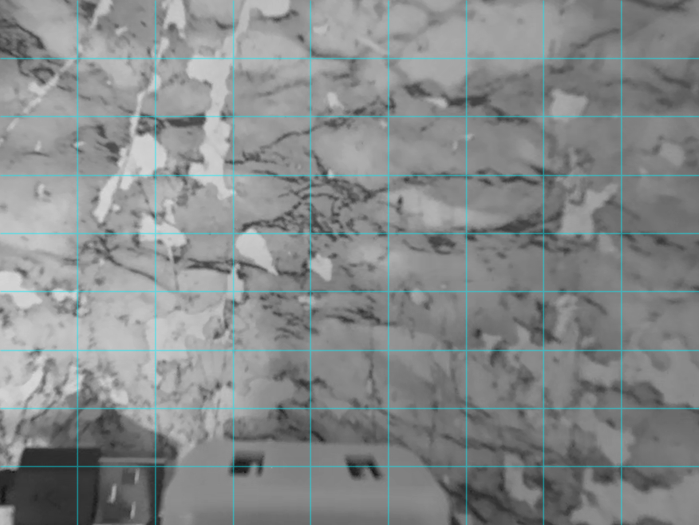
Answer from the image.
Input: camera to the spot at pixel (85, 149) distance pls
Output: 4.2 inches
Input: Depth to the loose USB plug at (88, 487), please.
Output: 3.7 inches
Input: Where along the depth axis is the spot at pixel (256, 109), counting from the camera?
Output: 4.2 inches
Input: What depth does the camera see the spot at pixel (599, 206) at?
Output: 4.2 inches
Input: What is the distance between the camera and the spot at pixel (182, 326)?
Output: 4.2 inches
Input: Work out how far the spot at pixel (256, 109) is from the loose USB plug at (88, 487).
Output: 2.9 inches
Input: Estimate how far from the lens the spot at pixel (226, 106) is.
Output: 4.2 inches
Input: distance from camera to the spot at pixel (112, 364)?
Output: 4.2 inches
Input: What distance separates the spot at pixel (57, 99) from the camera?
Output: 4.2 inches
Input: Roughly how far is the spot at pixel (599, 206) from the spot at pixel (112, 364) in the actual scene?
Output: 3.9 inches
